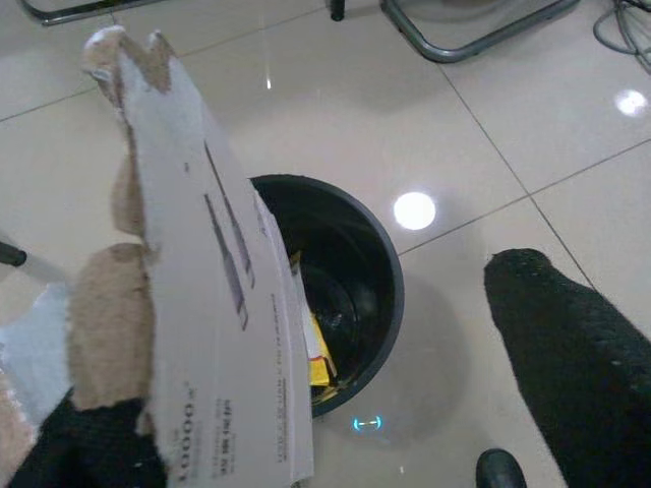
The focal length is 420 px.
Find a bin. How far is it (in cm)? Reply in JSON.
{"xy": [352, 295], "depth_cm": 63.3}
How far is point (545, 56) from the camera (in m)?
0.833
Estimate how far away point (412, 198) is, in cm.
72.0
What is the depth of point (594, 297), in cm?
7.4
